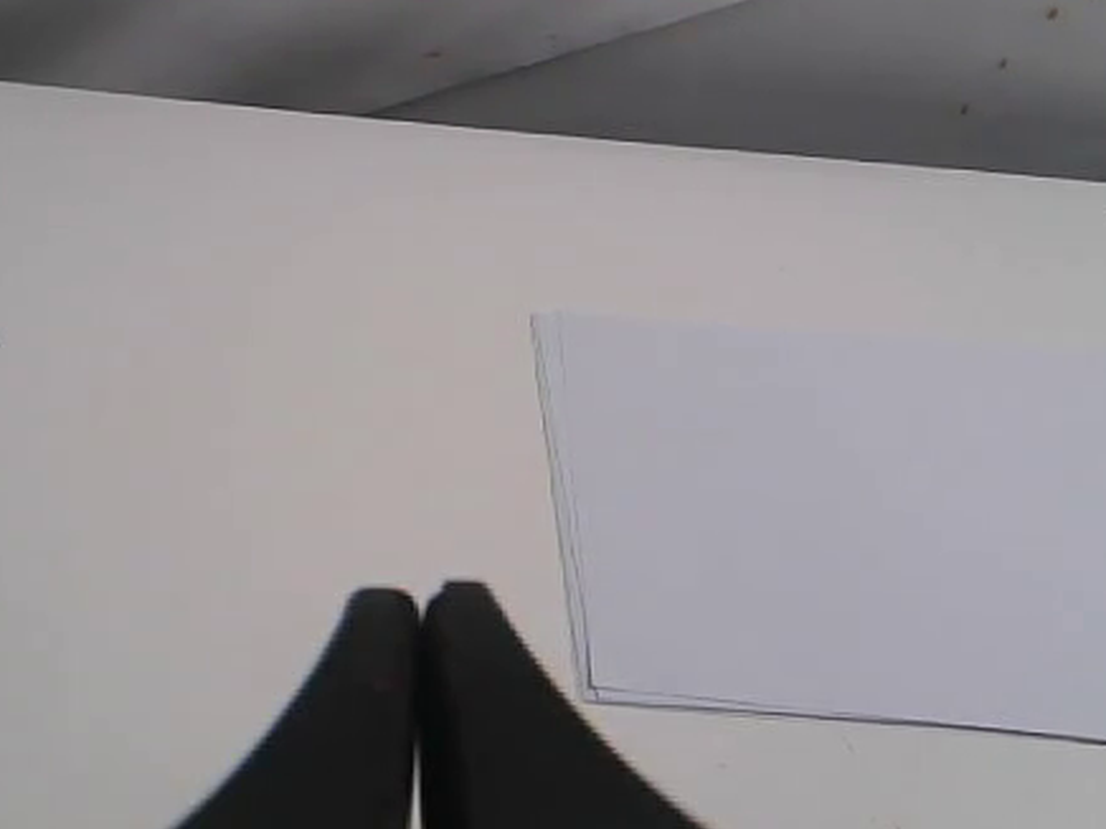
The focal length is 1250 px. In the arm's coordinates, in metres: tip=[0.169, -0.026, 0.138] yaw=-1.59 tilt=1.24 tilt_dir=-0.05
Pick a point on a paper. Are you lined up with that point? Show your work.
Paper: at (967, 536)
Where the gripper would land, going straight down: below the image
Gap right in the image ~ 0.205 m
Gap up in the image ~ 0.223 m
Image right, in the arm's axes = (cos(yaw), sin(yaw)) = (cos(-1.59), sin(-1.59)) = (-0.019, -1.000)
Image up, in the arm's axes = (-sin(yaw), cos(yaw)) = (1.000, -0.019)
Move = gap right * image right + gap up * image up = 0.205 * (-0.019, -1.000) + 0.223 * (1.000, -0.019) = (0.219, -0.209) m
Goal = tip + move = (0.169, -0.026) + (0.219, -0.209) = (0.388, -0.235) m
Length of the move = sqrt(0.219**2 + (-0.209)**2) = 0.303 m
Lined up (within 0.02 m)? 0.303 >= 0.02, so no
